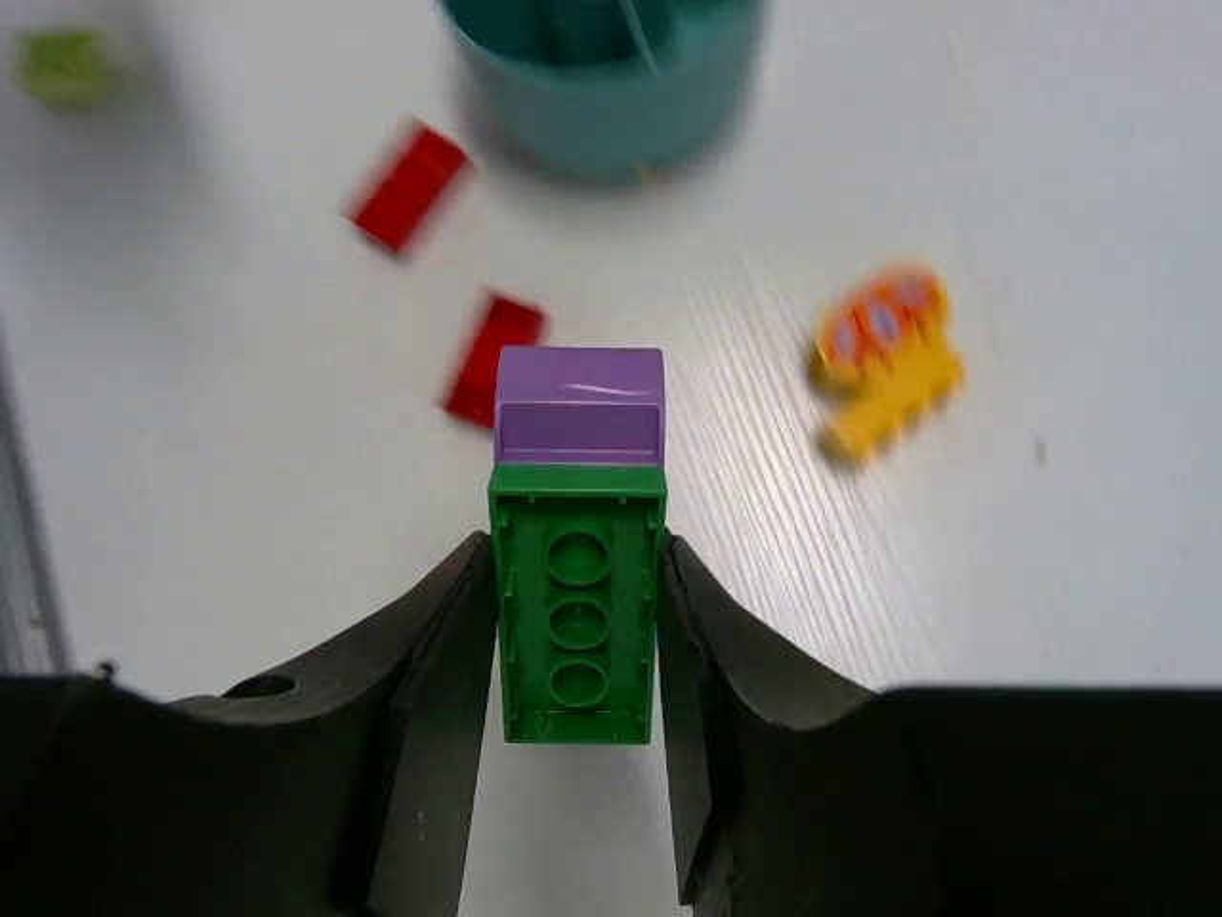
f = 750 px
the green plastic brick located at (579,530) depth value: 13.6 cm.
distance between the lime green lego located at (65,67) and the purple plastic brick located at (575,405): 45.9 cm.
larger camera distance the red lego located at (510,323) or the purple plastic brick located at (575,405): The red lego.
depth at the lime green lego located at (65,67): 41.4 cm.
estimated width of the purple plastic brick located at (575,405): 3.1 cm.
